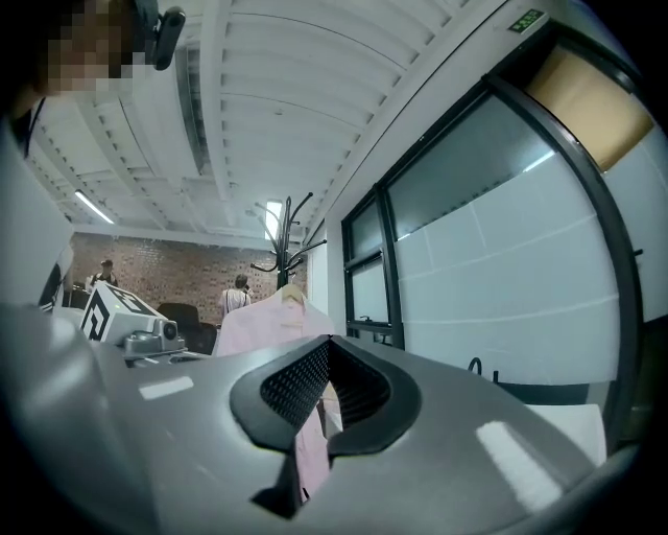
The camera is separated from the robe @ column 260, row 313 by 0.47 metres.
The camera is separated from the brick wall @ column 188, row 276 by 2.46 metres.
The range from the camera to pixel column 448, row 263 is 1.02 metres.
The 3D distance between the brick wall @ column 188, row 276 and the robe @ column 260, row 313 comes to 3.33 metres.
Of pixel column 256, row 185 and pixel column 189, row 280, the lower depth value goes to pixel column 256, row 185.
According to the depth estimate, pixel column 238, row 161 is 1.61 metres from the camera.
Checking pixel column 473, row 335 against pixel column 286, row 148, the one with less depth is pixel column 473, row 335.
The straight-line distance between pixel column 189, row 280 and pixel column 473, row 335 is 4.14 metres.
